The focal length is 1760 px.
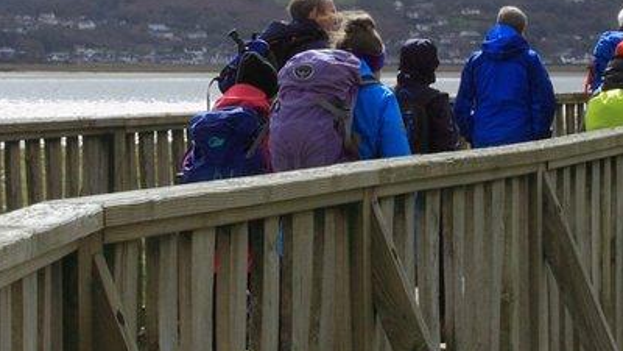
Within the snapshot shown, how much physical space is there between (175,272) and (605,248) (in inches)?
152

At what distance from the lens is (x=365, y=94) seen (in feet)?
23.7

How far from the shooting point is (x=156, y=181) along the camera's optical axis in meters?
10.9

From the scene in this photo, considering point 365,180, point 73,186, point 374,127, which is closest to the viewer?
point 365,180

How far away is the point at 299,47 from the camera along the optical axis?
8078 millimetres

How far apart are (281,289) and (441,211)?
1.12 metres

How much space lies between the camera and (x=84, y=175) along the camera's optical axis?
10177 mm

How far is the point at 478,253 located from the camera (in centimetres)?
618

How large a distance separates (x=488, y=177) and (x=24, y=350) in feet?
9.44

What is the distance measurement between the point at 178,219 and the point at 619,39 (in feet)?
24.1

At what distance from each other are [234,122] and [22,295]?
157 inches

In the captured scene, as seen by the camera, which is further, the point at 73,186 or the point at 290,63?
the point at 73,186

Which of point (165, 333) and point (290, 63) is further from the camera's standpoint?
point (290, 63)

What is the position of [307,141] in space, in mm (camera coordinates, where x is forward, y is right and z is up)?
(7064, -15, 137)

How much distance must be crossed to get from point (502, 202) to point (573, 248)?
49 centimetres

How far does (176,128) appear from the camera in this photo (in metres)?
11.1

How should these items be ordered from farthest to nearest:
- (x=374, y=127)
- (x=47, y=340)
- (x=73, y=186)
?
(x=73, y=186) > (x=374, y=127) > (x=47, y=340)

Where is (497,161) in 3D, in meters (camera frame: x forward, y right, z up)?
(6.18, 0.65, 0.05)

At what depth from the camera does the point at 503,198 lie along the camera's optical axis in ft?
21.0

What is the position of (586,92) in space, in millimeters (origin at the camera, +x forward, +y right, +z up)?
(13916, 2188, 656)

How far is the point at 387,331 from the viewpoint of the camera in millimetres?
5276

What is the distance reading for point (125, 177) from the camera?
10.4m
